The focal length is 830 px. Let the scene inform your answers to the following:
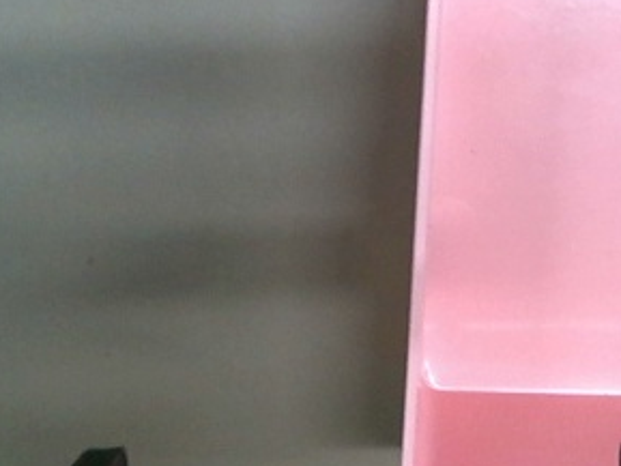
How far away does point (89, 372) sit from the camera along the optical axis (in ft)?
1.434

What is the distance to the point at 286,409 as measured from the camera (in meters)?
0.434

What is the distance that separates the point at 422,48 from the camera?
1.217 feet

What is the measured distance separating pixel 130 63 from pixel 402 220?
0.145 meters

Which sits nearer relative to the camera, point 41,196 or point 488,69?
point 488,69

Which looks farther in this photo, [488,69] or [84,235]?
[84,235]

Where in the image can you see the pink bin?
[430, 172]

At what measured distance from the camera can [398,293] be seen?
0.409 metres

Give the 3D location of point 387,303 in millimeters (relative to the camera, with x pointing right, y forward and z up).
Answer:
(39, 412, -34)

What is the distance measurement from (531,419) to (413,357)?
118mm

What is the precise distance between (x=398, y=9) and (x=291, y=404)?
204 mm

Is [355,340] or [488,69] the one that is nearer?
[488,69]

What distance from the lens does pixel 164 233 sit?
0.410 metres

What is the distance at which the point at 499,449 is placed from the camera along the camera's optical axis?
0.379 metres

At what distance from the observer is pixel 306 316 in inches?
16.43

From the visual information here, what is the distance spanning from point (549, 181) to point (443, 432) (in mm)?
128

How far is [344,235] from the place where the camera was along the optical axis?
402mm

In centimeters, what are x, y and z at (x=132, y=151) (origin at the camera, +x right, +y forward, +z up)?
(-8.1, 39.9, 3.9)
